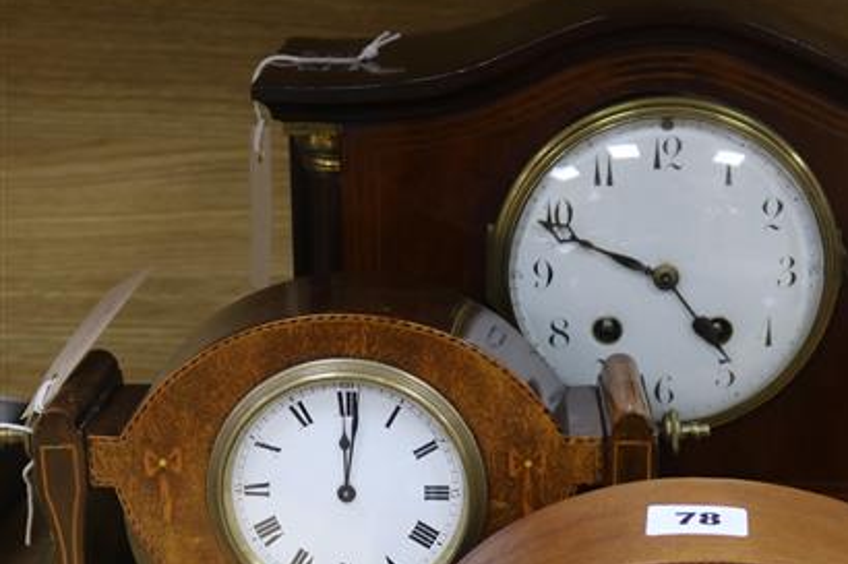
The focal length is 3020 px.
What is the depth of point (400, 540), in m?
0.999
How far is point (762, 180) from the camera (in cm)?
105.3
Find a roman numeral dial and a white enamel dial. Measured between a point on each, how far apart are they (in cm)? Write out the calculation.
Roman numeral dial: pixel (346, 484), depth ≈ 99.4 cm
White enamel dial: pixel (671, 257), depth ≈ 106.6 cm
Gap across the image ≈ 13.5 cm
Depth gap = 106.6 - 99.4 = 7.2 cm
Total distance = sqrt(gap across the image^2 + depth gap^2) = sqrt(13.5^2 + 7.2^2) = 15.3 cm
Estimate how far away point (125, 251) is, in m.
1.220
